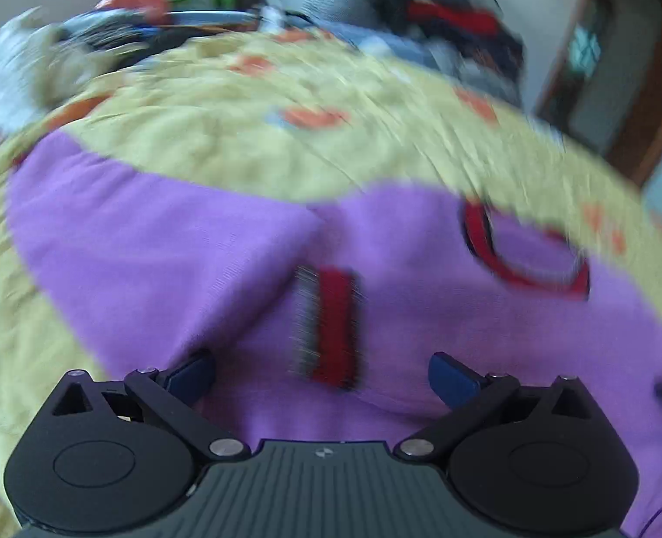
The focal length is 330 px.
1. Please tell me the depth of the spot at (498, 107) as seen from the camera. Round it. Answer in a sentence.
Measured from the camera, the spot at (498, 107) is 56 cm away.
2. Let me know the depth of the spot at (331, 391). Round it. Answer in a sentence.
The spot at (331, 391) is at a depth of 15 cm.
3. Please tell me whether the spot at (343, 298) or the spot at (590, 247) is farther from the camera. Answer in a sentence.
Measured from the camera, the farther of the spot at (343, 298) and the spot at (590, 247) is the spot at (590, 247).
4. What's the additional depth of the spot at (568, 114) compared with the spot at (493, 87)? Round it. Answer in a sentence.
Relative to the camera, the spot at (568, 114) is deeper than the spot at (493, 87) by 122 cm.
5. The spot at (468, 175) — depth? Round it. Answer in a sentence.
The spot at (468, 175) is at a depth of 32 cm.
